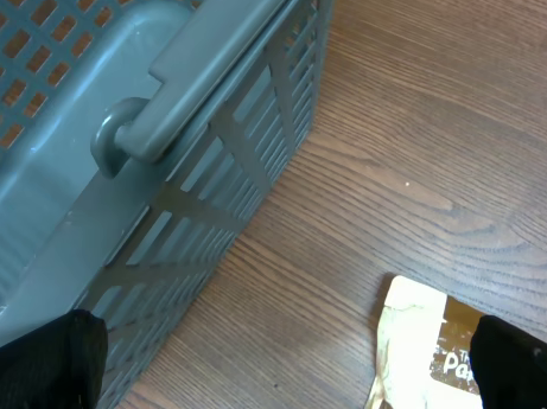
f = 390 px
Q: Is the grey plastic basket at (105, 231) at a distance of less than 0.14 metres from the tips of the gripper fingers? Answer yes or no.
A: Yes.
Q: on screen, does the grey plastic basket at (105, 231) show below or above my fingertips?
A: Above.
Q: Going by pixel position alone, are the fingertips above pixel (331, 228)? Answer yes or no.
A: No.
